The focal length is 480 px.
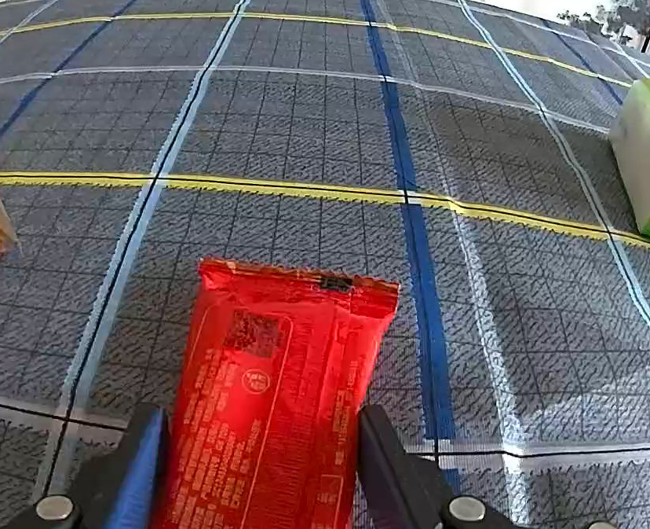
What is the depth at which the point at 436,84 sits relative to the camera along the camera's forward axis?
0.279 m

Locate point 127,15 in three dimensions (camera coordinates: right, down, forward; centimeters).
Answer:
(-15.6, -21.0, 33.8)

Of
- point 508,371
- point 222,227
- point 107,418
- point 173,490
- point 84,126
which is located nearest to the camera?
point 173,490

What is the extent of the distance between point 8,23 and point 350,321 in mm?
440

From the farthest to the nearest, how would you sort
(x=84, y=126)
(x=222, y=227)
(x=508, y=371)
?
1. (x=84, y=126)
2. (x=222, y=227)
3. (x=508, y=371)

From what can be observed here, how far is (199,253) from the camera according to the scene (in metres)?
0.164

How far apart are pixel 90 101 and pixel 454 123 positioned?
0.198 metres

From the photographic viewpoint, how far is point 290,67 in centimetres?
27.3

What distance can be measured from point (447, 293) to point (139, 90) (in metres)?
0.197

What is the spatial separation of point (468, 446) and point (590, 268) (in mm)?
104

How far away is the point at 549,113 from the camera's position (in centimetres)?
27.7

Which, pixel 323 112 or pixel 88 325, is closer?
pixel 88 325

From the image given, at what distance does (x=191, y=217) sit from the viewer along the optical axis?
0.580 feet

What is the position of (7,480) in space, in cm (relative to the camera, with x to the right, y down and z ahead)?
(-8.5, 5.9, 10.1)

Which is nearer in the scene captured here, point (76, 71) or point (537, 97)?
point (76, 71)

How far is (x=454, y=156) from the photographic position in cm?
22.4

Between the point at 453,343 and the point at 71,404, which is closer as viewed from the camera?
the point at 71,404

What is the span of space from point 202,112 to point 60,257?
10.9 centimetres

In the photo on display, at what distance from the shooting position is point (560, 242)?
0.191 meters

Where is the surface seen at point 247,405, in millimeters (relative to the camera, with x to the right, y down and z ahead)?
(-18, 34, 111)

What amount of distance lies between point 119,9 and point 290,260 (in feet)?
1.075

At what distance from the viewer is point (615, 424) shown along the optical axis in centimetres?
13.2

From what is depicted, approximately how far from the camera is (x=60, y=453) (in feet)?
0.360
